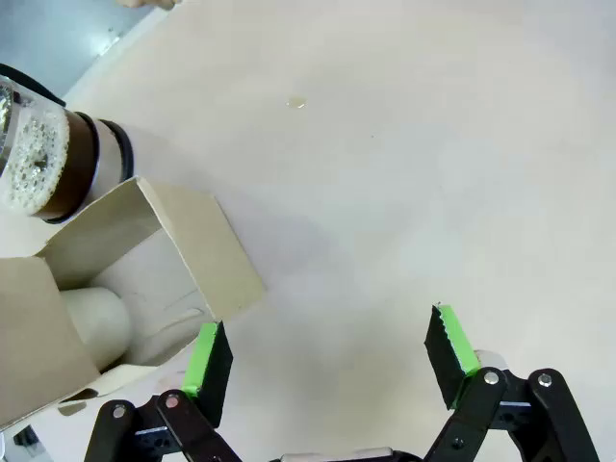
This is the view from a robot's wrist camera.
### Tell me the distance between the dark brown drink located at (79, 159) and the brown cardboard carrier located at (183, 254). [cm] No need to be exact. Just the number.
14

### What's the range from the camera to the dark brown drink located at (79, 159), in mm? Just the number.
215

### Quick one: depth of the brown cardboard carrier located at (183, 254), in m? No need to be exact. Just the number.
0.16

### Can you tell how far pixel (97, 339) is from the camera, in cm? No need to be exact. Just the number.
21

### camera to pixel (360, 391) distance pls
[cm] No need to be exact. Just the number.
23

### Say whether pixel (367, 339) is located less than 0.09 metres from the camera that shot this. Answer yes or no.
no

